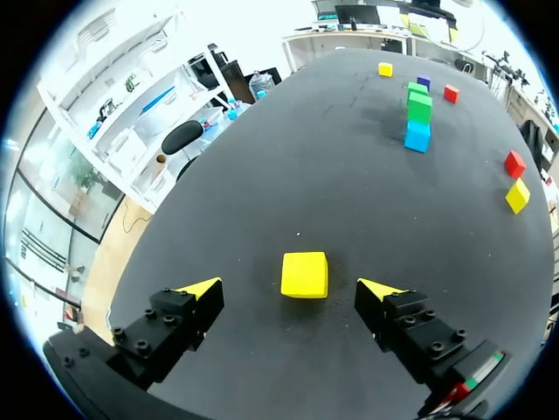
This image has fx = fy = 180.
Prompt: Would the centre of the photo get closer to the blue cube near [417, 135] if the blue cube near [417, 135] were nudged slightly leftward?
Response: Yes.

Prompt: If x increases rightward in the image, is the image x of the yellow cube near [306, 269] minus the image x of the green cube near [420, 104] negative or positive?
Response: Negative.

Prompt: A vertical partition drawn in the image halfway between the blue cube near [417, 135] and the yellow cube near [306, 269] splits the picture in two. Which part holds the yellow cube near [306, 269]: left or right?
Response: Left.

